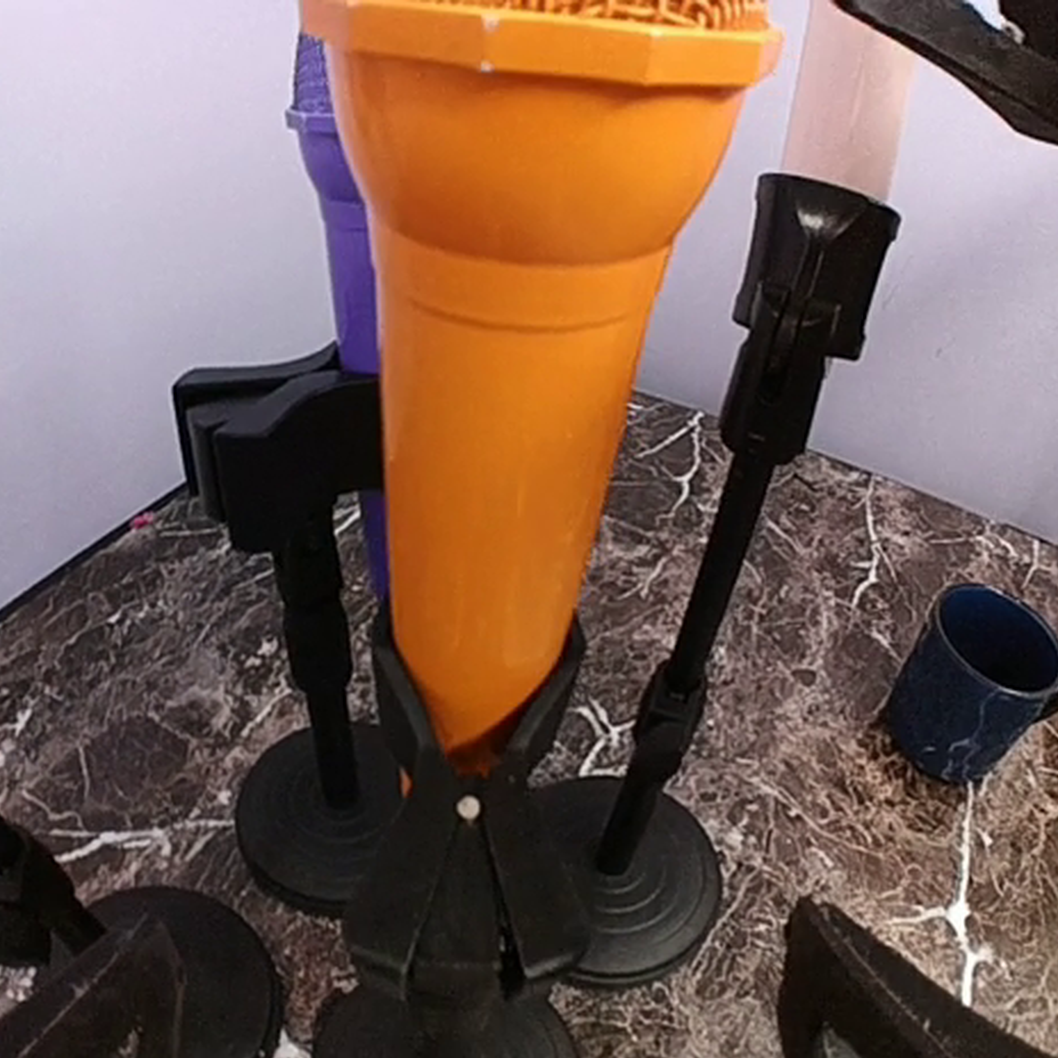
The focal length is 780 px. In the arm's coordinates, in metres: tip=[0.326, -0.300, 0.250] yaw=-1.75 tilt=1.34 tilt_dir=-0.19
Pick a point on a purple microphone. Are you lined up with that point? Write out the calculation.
Purple microphone: at (311, 115)
Going straight down, the gripper lands: below the image
Offset right in the image ≈ -0.044 m
Offset up in the image ≈ 0.168 m
Image right, in the arm's axes = (cos(yaw), sin(yaw)) = (cos(-1.75), sin(-1.75)) = (-0.178, -0.984)
Image up, in the arm's axes = (-sin(yaw), cos(yaw)) = (0.984, -0.178)
Move = offset right · image right + offset up · image up = -0.044 · (-0.178, -0.984) + 0.168 · (0.984, -0.178) = (0.173, 0.013) m
Goal = tip + move = (0.326, -0.300) + (0.173, 0.013) = (0.499, -0.287) m
Length of the move = √(0.173² + 0.013²) = 0.173 m
Lined up (within 0.02 m)? 0.173 ≥ 0.02, so no
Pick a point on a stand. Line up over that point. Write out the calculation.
Stand: at (646, 865)
Going straight down, the gripper lands: below the image
Offset right in the image ≈ 0.089 m
Offset up in the image ≈ 0.137 m
Image right, in the arm's axes = (cos(yaw), sin(yaw)) = (cos(-1.75), sin(-1.75)) = (-0.178, -0.984)
Image up, in the arm's axes = (-sin(yaw), cos(yaw)) = (0.984, -0.178)
Move = offset right · image right + offset up · image up = 0.089 · (-0.178, -0.984) + 0.137 · (0.984, -0.178) = (0.119, -0.112) m
Goal = tip + move = (0.326, -0.300) + (0.119, -0.112) = (0.445, -0.412) m
Length of the move = √(0.119² + (-0.112)²) = 0.163 m
Already lined up (within 0.02 m)? 0.163 ≥ 0.02, so no
